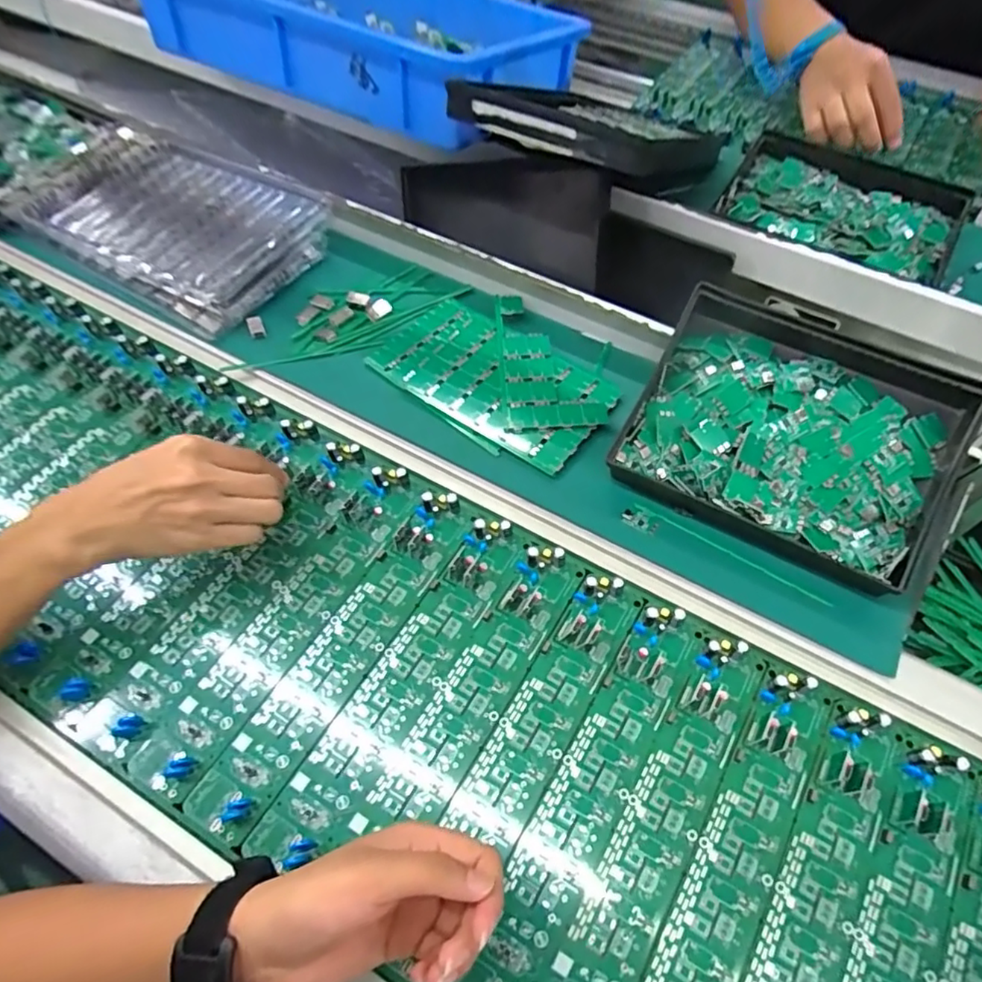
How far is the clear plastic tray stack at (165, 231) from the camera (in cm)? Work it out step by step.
Endpoints: (2, 208), (329, 219)
Real span ≈ 32.0 cm
Span in pixels = sqrt((329 - 2)^2 + (219 - 208)^2) = 327 px
Focal length ≈ 580 px
Distance from the camera = focal length * real span / span in pixels = 580 * 32.0 / 327 = 56.8 cm
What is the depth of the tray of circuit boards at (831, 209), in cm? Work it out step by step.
Endpoints: (737, 171), (957, 240)
Real span ≈ 23.8 cm
Span in pixels = sqrt((957 - 737)^2 + (240 - 171)^2) = 231 px
Distance from the camera = focal length * real span / span in pixels = 580 * 23.8 / 231 = 59.8 cm
